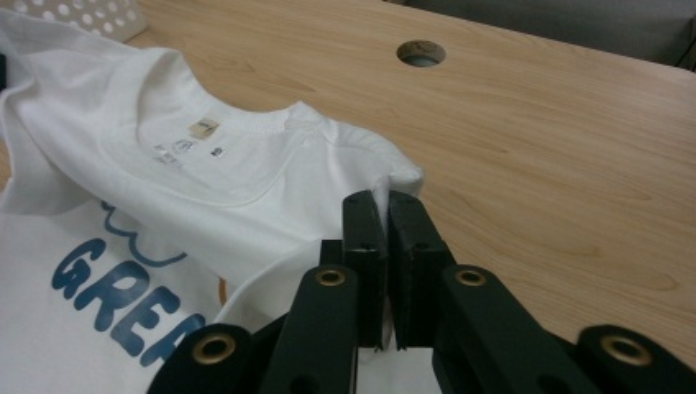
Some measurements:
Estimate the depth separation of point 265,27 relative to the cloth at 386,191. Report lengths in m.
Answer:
0.289
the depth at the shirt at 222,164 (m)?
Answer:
0.167
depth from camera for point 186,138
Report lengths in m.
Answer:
0.182
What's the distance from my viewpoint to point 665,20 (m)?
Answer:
1.435
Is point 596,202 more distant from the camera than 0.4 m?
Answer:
No.
